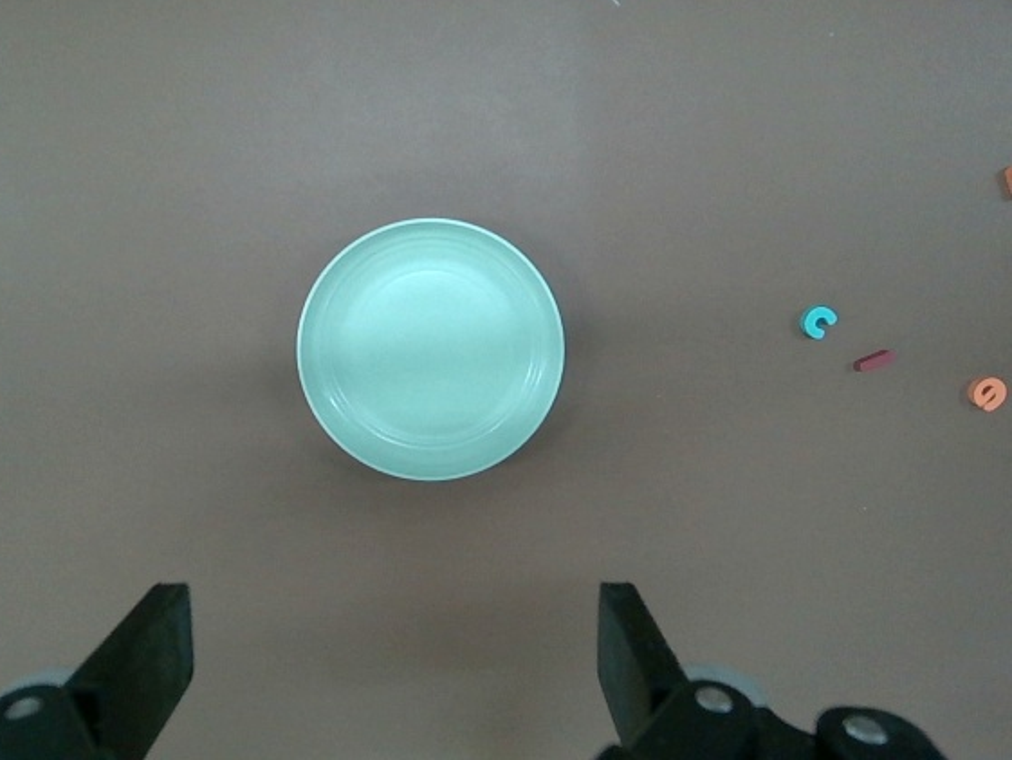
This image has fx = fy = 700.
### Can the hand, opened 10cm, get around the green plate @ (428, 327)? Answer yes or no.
No

